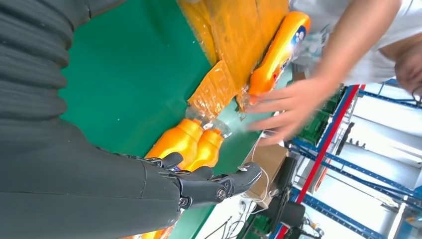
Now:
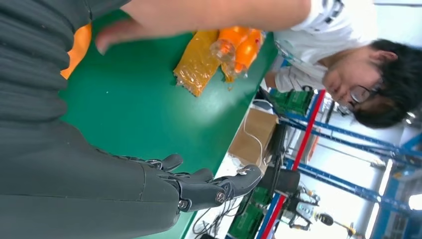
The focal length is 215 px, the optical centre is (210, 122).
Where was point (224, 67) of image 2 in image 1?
[239, 98]
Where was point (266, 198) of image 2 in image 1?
[267, 226]
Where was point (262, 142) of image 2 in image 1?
[269, 174]
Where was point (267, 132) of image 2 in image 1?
[275, 165]
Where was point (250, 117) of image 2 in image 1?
[259, 148]
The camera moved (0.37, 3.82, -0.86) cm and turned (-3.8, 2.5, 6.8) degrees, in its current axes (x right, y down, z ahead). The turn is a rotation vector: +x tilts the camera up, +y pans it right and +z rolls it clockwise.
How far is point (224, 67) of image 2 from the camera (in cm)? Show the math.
Same point in image 1: (239, 98)
Lens distortion: small
Corrected for the turn = (239, 98) rotated by (3.8, -2.5, -6.8) degrees = (226, 81)
Disparity in y = 81 − 67 = 14 px
Pixels from centre = 81 − 122 = -41 px
Depth = (focal length × move down − pixels from centre × move ahead) / disparity = (215 × 3.82 − (-41) × (-0.86)) / 14 = (821.3 − 35.26) / 14 = 786.04 / 14 = 56.1 cm
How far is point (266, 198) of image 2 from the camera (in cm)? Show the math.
Same point in image 1: (267, 226)
Lens distortion: small
Corrected for the turn = (267, 226) rotated by (3.8, -2.5, -6.8) degrees = (266, 201)
Disparity in y = 201 − 198 = 3 px, too small to triangulate
Depth by eye ≈ 228.7 cm
